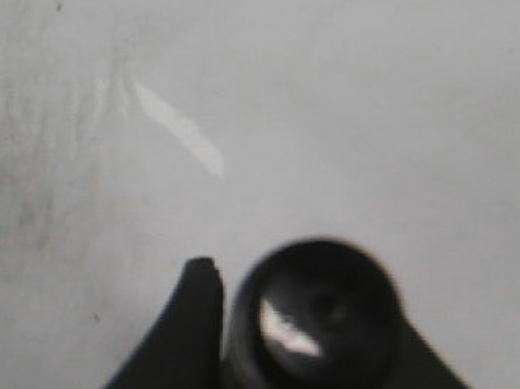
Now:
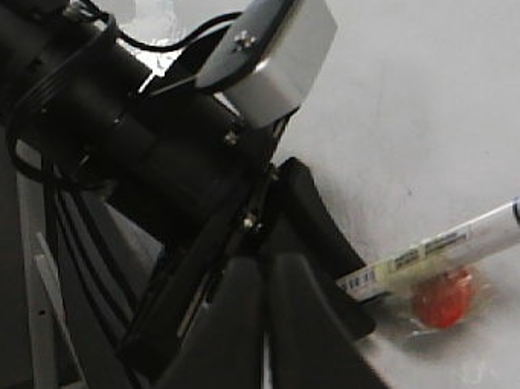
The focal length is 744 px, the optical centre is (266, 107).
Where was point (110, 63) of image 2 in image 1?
moved
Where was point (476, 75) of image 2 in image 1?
out of view
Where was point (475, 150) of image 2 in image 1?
out of view
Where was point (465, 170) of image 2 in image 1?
out of view
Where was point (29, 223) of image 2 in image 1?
out of view
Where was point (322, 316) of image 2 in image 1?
on the gripper
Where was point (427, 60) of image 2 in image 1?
out of view
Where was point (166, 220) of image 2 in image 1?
out of view
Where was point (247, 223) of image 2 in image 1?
out of view
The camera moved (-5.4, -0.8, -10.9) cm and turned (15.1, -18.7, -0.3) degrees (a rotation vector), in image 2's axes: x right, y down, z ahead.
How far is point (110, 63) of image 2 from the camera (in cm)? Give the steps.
Match in image 1: it moved, so can't triangulate
Depth by eye: about 28.8 cm
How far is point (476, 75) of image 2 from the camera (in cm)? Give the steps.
Match in image 1: out of view, so can't triangulate
Depth by eye: about 36.2 cm
